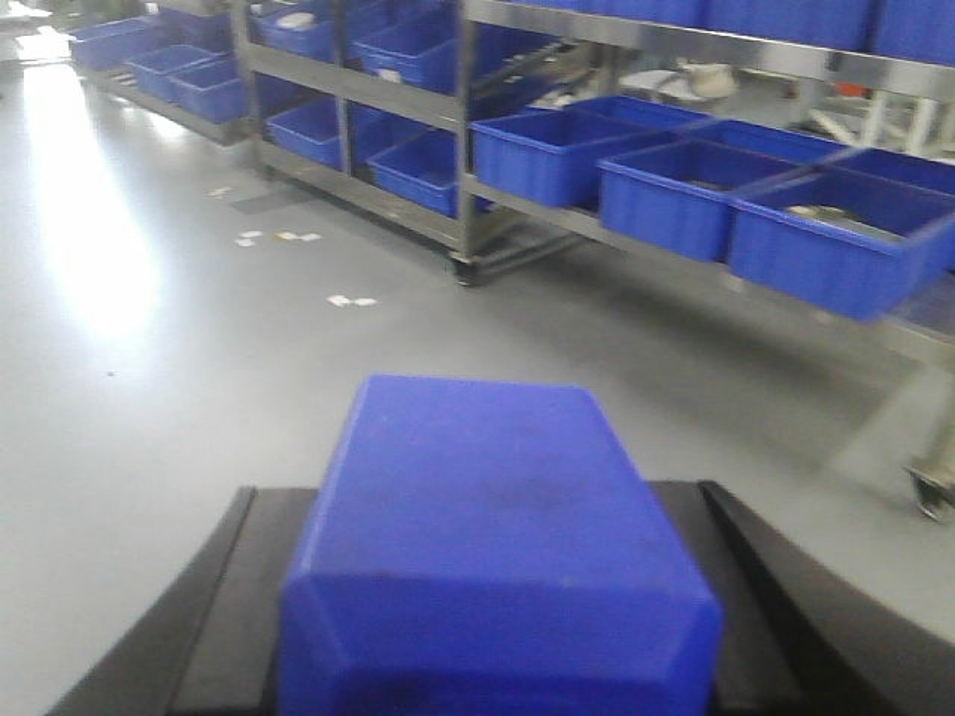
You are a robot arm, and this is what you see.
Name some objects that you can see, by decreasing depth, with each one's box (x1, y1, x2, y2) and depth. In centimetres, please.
- blue plastic bin: [266, 97, 421, 169], 316.6 cm
- blue plastic bin: [170, 60, 248, 124], 314.7 cm
- blue plastic bin: [682, 121, 846, 164], 218.1 cm
- blue plastic bin: [472, 112, 674, 207], 192.4 cm
- blue plastic bin: [730, 169, 955, 321], 144.8 cm
- metal shelving rack: [461, 0, 955, 521], 143.7 cm

